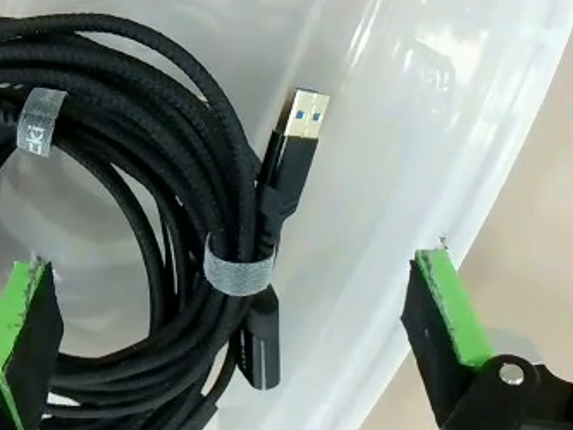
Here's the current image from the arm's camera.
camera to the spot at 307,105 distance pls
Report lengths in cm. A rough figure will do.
It's roughly 16 cm from the lens.

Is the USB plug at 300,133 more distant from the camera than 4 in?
Yes

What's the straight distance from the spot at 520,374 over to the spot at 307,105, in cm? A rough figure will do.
My estimate is 9 cm.

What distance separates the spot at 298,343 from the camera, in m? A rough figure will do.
0.31 m.

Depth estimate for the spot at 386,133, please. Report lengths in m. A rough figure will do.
I'd estimate 0.27 m.

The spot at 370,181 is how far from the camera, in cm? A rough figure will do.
About 28 cm.

